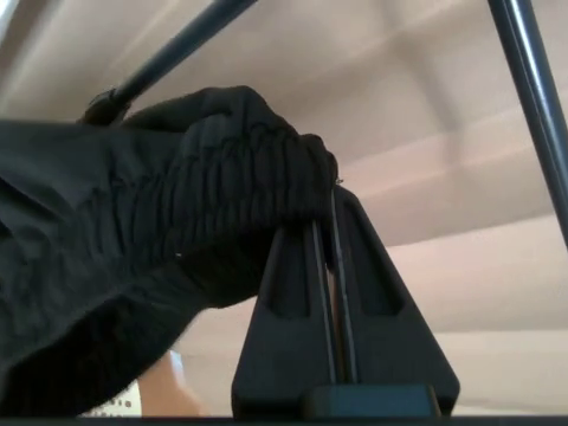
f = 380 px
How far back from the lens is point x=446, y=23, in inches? About 16.0 inches from the camera.
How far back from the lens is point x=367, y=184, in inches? About 21.7 inches from the camera.
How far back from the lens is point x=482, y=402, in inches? About 25.6 inches from the camera.
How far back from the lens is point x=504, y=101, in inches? About 15.9 inches from the camera.
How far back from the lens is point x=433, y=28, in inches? About 16.4 inches from the camera.
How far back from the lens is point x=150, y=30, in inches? About 26.3 inches from the camera.
